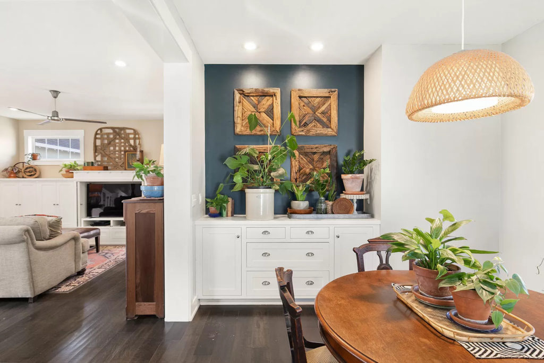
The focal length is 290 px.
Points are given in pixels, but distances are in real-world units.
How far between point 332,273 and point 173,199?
1.72m

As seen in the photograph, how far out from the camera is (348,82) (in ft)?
11.2

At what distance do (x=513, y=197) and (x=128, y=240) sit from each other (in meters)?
3.62

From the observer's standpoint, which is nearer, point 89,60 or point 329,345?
point 329,345

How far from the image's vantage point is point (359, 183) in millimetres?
3141

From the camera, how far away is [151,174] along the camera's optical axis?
284 cm

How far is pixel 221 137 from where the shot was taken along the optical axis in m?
3.42

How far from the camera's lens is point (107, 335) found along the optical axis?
2488mm

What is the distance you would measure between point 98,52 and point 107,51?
10 cm

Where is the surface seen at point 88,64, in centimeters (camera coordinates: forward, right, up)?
(345, -216, 138)

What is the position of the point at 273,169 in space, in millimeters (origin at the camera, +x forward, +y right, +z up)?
(3146, 14, 134)

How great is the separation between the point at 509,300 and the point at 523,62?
263cm

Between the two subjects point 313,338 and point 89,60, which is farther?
point 89,60

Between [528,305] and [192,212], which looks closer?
[528,305]

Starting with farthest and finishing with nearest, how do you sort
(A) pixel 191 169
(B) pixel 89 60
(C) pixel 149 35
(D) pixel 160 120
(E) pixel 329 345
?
1. (D) pixel 160 120
2. (B) pixel 89 60
3. (A) pixel 191 169
4. (C) pixel 149 35
5. (E) pixel 329 345

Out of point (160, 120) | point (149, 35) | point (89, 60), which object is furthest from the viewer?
point (160, 120)

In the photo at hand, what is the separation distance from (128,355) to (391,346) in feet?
6.67

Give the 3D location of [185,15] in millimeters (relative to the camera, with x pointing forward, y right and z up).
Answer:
(2385, -703, 1351)

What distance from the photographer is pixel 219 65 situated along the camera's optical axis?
11.1 ft

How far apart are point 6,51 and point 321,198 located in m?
3.66

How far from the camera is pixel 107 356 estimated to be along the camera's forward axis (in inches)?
85.7

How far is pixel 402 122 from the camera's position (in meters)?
2.92

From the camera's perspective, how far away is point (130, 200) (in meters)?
2.81
